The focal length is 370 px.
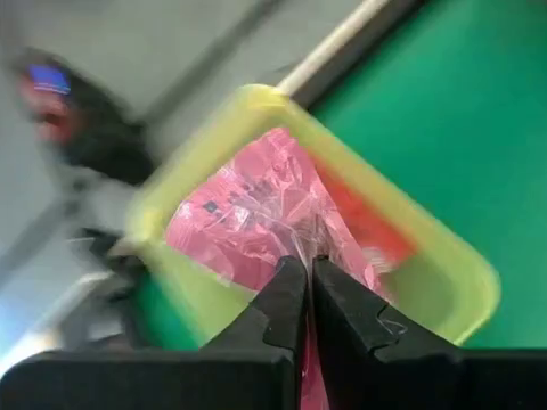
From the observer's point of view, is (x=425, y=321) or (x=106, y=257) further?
(x=106, y=257)

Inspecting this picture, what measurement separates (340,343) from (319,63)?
0.268m

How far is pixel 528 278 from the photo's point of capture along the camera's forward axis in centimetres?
20.7

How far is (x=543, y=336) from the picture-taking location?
196mm

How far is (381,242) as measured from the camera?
0.762 ft

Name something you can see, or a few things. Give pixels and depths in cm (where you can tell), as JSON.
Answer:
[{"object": "orange-red packet", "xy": [369, 228], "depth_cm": 23.4}, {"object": "wrapper", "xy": [303, 253]}, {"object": "pale translucent pink candy packet", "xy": [253, 211]}]

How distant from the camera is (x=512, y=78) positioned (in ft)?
0.796

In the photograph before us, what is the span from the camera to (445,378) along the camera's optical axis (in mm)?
37

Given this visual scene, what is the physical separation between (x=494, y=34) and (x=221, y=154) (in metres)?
0.209

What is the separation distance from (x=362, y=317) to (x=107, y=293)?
29.4cm

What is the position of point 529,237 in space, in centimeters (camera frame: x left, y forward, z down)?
(-14.9, 21.2, 1.9)

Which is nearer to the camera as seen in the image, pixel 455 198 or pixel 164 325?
pixel 455 198

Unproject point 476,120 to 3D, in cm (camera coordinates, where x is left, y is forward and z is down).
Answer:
(-13.6, 24.5, -5.7)

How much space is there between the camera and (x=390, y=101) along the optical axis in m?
0.276

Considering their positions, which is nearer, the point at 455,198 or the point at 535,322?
the point at 535,322

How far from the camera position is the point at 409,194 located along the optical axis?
25.0 cm

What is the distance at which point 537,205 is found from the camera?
215 millimetres

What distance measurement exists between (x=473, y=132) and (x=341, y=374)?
0.223 metres
